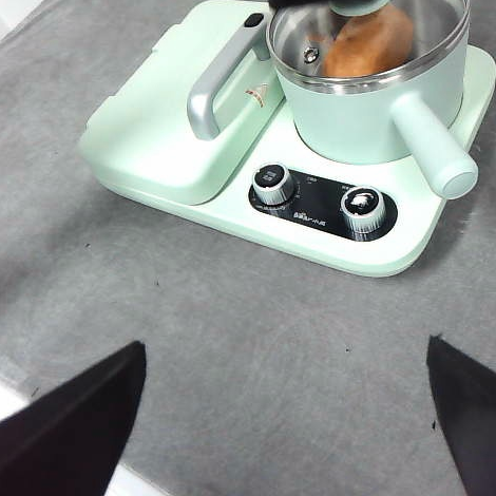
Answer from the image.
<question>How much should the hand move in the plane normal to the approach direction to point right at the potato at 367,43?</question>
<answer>Right by 0.063 m, up by 0.081 m.</answer>
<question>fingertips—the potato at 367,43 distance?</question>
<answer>0.313 m.</answer>
